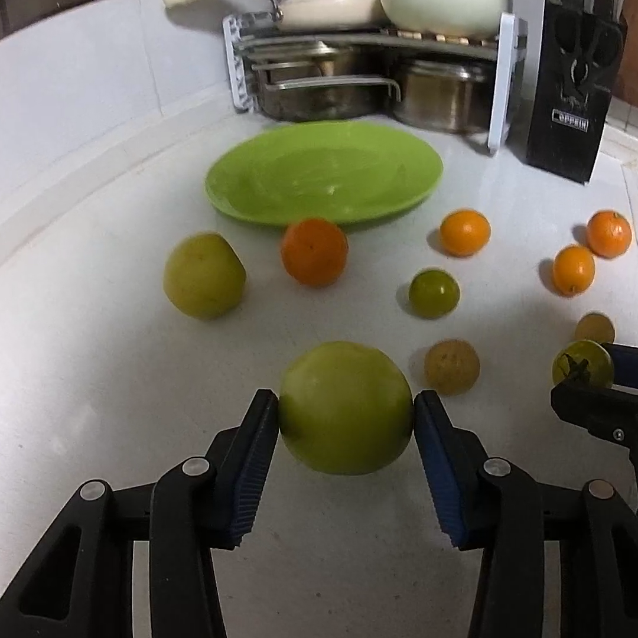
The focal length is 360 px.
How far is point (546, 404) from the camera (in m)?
0.165
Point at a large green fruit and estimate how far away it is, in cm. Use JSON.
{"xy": [344, 396], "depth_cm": 10.8}
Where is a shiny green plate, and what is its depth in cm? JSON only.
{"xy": [341, 172], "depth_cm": 33.1}
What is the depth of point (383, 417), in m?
0.108
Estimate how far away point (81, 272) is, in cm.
25.6
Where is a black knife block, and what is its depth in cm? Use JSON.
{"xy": [574, 82], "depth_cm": 27.0}
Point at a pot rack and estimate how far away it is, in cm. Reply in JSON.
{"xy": [246, 31], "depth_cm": 41.8}
